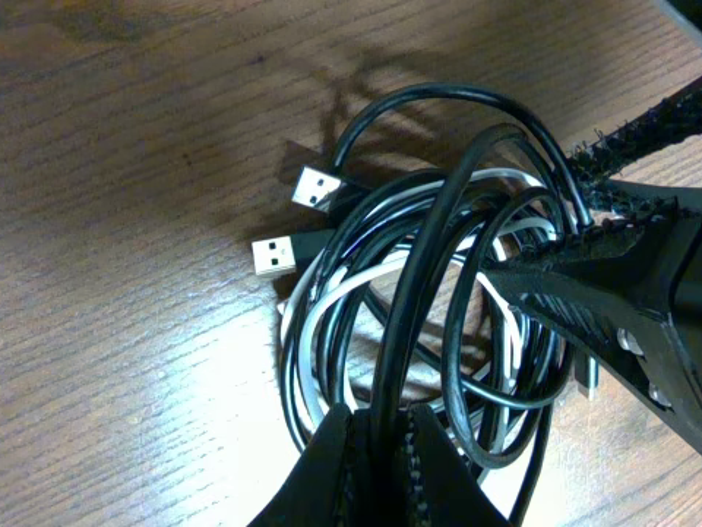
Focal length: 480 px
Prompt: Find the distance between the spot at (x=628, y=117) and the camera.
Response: Estimated at 0.191 m.

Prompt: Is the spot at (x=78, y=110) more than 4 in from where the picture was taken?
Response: Yes.

